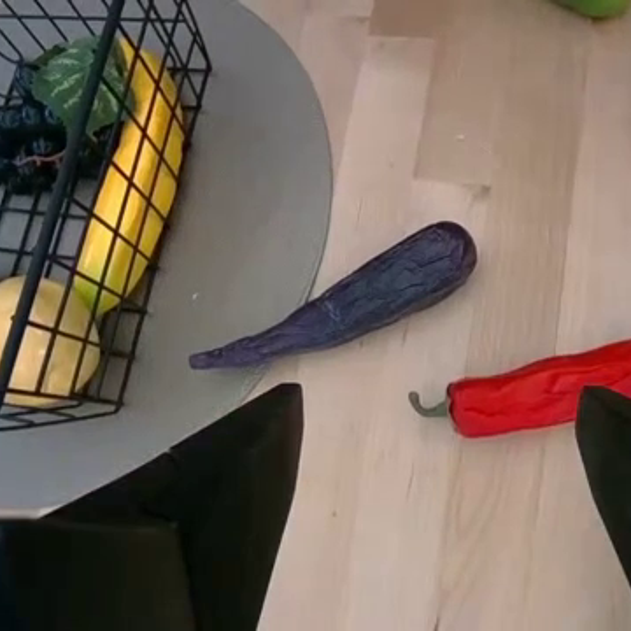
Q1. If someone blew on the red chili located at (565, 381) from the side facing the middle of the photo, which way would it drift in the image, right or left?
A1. right

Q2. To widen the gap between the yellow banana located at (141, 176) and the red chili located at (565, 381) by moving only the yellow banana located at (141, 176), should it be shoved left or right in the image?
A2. left

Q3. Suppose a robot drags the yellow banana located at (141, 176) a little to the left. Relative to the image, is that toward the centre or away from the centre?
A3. away from the centre

